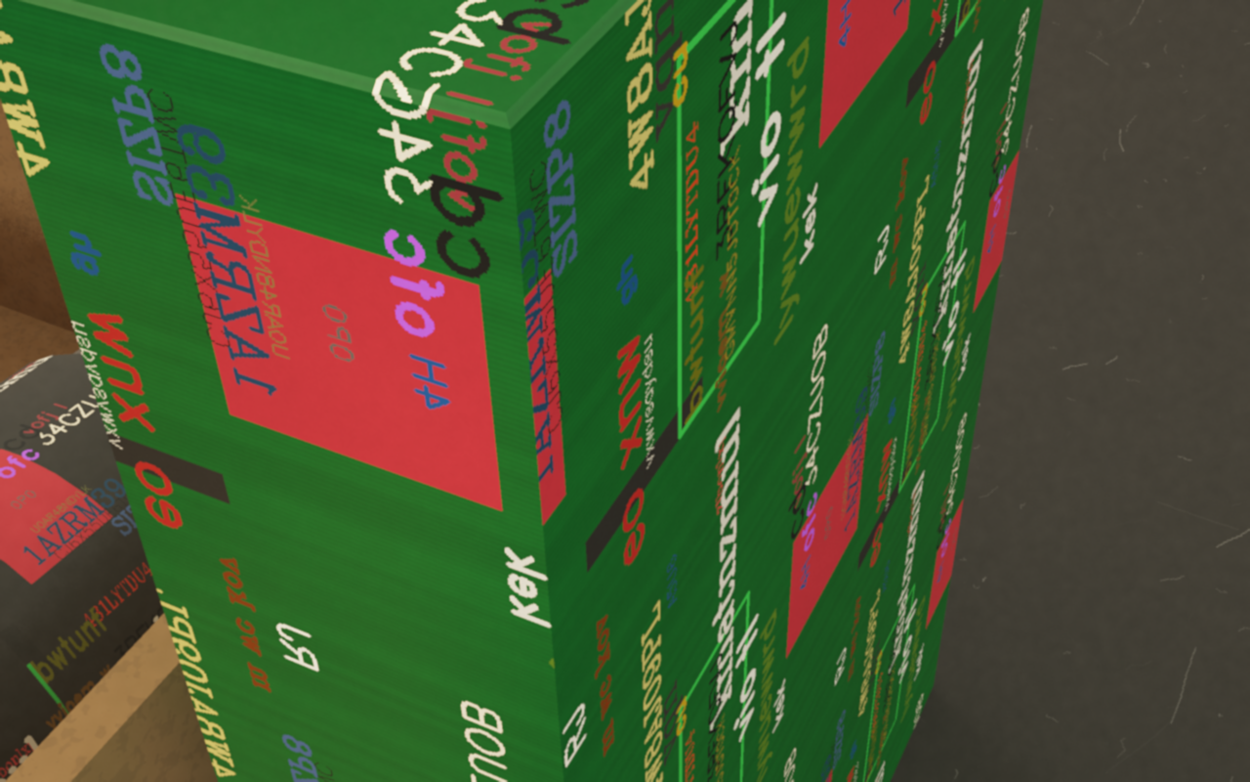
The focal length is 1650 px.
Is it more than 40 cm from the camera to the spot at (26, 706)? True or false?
false
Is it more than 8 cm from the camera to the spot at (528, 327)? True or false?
true
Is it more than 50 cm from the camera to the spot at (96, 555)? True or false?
false
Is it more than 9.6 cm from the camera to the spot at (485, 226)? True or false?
true
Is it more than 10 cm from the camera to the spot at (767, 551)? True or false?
true
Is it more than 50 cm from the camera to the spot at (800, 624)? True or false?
false
